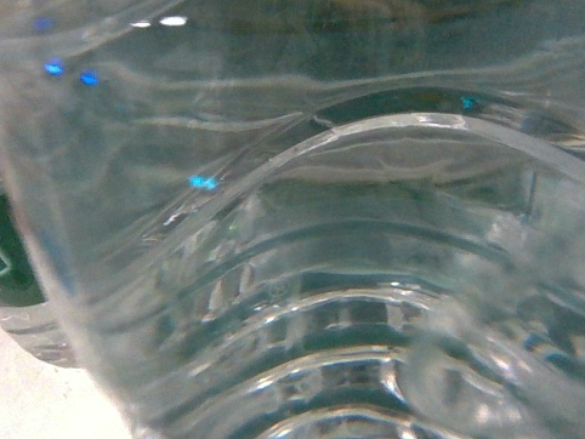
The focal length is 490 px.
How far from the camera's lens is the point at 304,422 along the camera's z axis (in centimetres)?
12.7

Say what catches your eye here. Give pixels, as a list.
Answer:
- water bottle (322, 240)

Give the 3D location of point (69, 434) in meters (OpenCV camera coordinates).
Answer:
(-0.099, 0.096, 0.214)

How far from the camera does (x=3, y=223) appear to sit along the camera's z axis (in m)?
0.16

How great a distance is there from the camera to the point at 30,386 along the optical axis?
0.762 feet

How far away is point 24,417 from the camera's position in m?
0.22

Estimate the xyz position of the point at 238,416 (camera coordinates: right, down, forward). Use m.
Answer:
(-0.016, 0.057, 0.138)

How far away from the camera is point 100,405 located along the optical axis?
0.729 ft

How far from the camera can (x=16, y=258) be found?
168 mm

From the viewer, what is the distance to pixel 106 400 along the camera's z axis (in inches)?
8.79

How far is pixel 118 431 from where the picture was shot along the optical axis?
212 millimetres

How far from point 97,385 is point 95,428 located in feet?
0.06
